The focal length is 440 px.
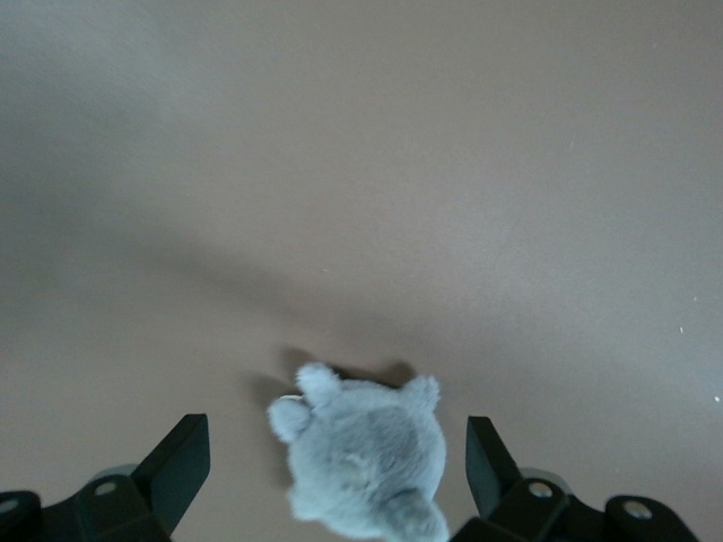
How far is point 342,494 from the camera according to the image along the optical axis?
0.230 metres

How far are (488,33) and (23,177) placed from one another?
27.7 centimetres

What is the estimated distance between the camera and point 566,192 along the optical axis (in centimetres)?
28.4

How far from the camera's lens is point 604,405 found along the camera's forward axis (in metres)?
0.319

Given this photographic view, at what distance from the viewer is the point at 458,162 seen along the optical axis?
10.63 inches

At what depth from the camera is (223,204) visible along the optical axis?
0.836 feet

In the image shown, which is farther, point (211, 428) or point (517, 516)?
point (211, 428)

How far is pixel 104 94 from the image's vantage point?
0.773 feet

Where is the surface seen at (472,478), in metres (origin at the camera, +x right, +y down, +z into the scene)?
(0.035, 0.065, 0.141)

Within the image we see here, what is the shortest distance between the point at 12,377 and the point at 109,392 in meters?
0.053

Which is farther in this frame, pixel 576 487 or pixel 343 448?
pixel 576 487

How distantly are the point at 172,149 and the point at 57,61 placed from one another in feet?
0.232

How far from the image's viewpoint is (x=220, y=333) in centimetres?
26.8

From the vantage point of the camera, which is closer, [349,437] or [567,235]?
[349,437]

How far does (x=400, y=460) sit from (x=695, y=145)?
0.922ft

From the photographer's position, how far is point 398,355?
288 mm

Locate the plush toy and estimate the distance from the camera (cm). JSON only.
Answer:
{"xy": [362, 470], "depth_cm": 23.1}

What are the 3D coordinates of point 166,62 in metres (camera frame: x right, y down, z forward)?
(-0.108, -0.117, 0.237)
